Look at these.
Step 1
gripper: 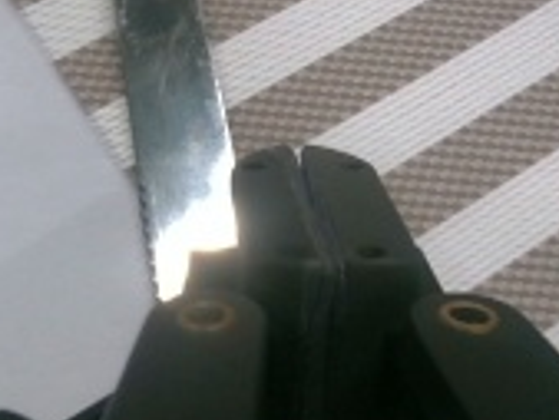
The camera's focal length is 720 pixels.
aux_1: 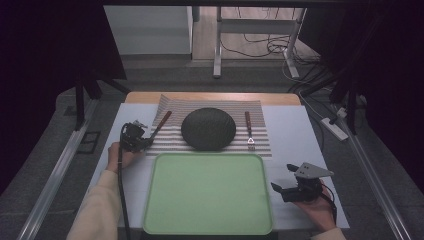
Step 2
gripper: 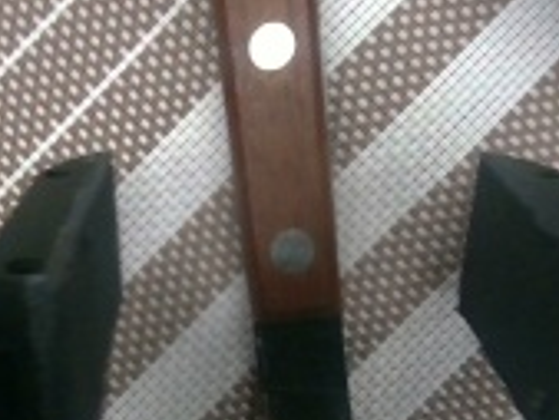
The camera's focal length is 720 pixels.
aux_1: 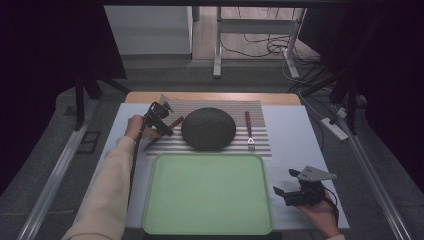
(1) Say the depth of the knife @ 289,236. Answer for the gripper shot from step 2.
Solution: Roughly 9.4 cm.
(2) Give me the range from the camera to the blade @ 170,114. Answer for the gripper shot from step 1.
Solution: Close to 11.4 cm.
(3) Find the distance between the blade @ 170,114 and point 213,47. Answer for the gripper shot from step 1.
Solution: Just about 1.5 cm.
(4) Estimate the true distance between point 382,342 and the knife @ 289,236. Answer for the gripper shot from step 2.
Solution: approx 2.5 cm
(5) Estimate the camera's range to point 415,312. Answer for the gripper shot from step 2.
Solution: Its depth is about 10.8 cm.
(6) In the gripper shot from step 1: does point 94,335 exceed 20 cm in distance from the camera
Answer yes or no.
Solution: No.
